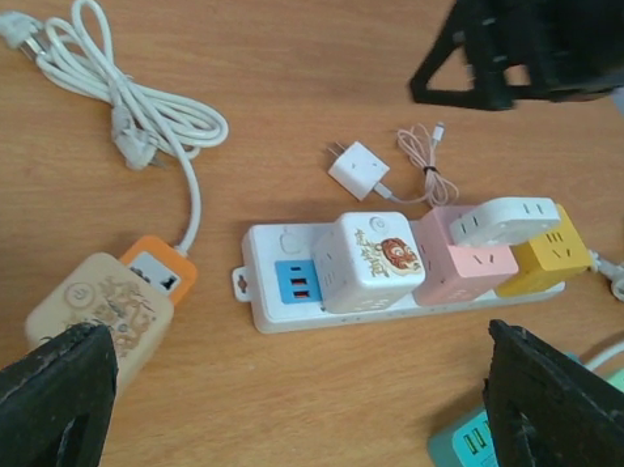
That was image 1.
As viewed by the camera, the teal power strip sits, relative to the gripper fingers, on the right.
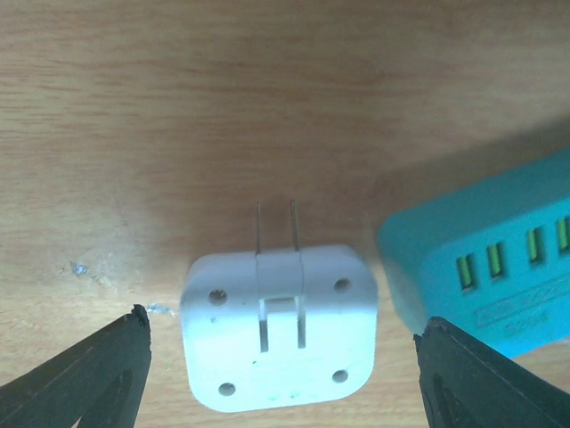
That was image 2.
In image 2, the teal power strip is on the right.
